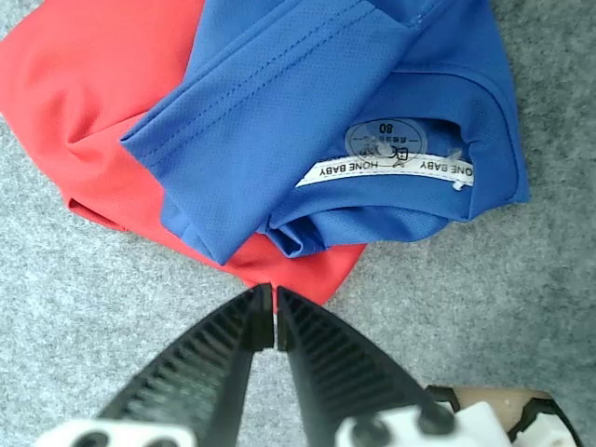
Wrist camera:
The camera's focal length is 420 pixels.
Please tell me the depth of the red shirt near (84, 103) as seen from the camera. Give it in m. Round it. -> Around 0.19m.
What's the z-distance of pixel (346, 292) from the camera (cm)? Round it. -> Around 23cm.
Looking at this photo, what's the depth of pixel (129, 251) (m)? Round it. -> Around 0.24m.
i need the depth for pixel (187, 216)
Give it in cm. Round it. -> Around 18cm.
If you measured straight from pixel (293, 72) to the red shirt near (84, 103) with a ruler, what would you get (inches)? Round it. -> Around 4in.
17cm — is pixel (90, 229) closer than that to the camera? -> Nope.
